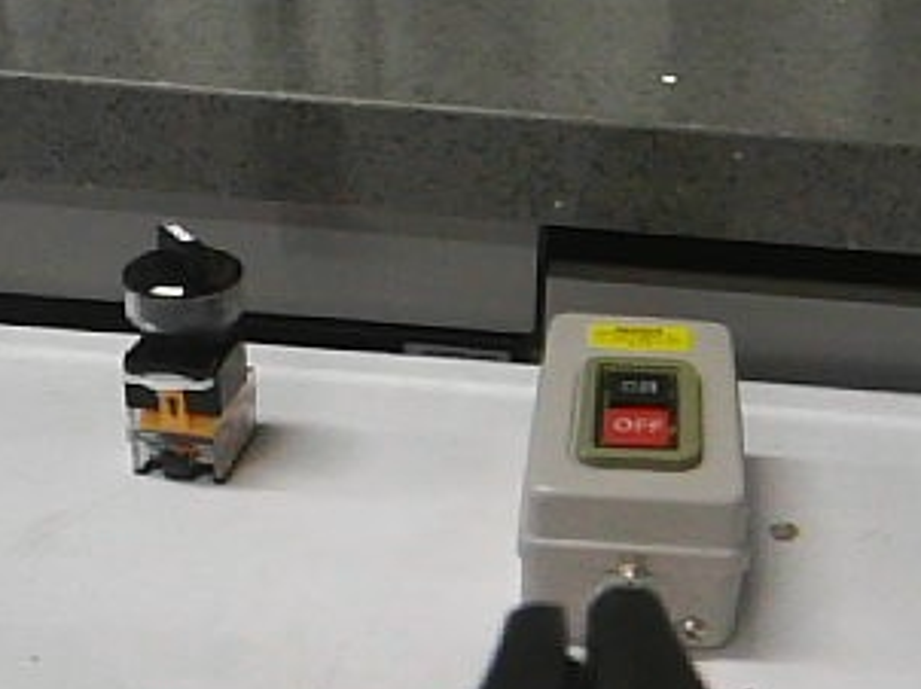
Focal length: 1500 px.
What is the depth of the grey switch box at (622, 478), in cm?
38.4
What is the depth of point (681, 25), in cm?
59.4
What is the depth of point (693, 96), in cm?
51.4
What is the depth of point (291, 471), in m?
0.464
